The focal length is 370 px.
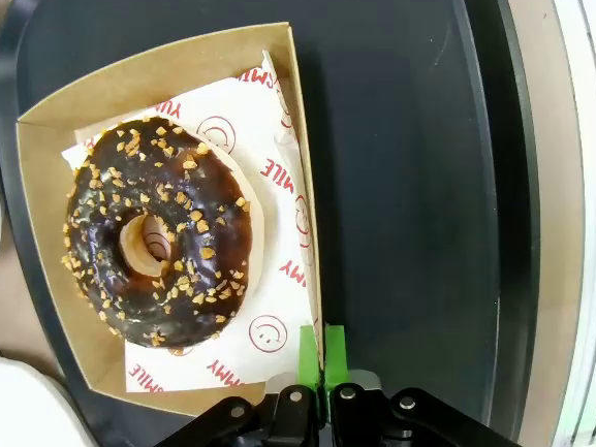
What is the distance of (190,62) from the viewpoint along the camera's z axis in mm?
123

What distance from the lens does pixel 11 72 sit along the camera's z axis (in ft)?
0.56

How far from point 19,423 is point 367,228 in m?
0.35

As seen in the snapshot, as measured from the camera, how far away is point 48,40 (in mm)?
163

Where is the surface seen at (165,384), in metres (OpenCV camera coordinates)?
(-0.063, 0.076, 0.159)

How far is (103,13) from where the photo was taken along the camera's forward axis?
15.2cm

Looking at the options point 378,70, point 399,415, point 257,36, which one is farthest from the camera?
point 378,70

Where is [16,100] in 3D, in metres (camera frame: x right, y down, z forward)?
(-0.173, -0.078, 0.175)

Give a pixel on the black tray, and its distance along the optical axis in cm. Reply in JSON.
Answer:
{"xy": [408, 192], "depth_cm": 14.2}

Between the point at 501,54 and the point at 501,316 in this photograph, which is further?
the point at 501,316

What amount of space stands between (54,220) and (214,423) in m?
0.12

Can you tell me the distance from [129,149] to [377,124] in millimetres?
92

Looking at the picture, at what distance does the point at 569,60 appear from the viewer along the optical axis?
11.3 centimetres

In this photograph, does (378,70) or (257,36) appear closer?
(257,36)

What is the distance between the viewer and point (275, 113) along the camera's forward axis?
0.13 meters

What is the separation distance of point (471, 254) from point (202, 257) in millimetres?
104

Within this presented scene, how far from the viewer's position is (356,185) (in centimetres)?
14.5

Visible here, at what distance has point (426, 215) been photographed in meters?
0.14
